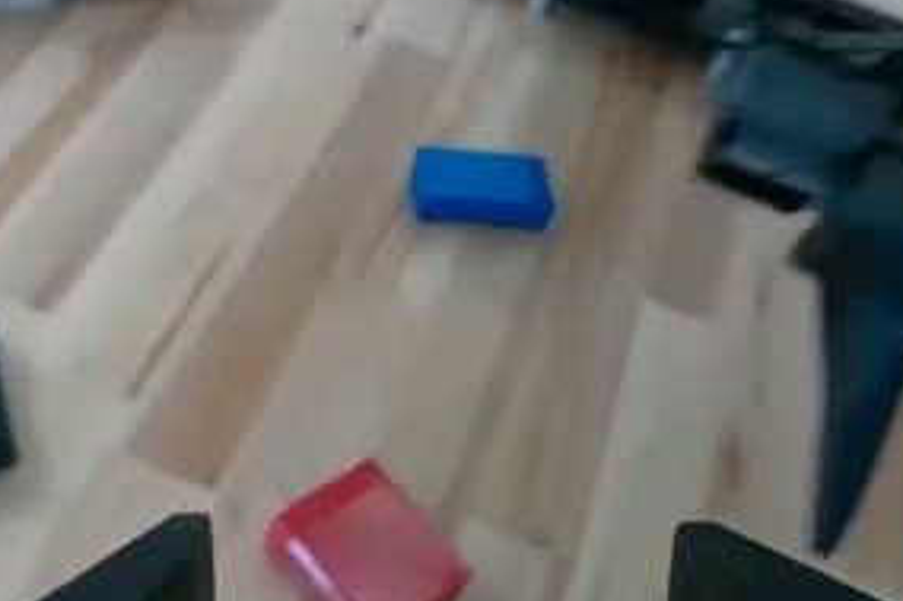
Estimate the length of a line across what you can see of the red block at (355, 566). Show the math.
True span ~ 4.7 cm
Endpoints: (319, 599), (419, 510)
Apparent span = sqrt((419 - 319)**2 + (599 - 510)**2) = 134 px
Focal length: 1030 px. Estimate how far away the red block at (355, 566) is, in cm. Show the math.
Distance from the camera = focal length * true span / apparent span = 1030 * 4.7 / 134 = 36.1 cm
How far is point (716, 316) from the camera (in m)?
0.473
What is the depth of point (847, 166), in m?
0.225
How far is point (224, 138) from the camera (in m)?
0.486
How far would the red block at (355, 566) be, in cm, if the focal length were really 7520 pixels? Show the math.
Distance from the camera = focal length * true span / apparent span = 7520 * 4.7 / 134 = 263.8 cm
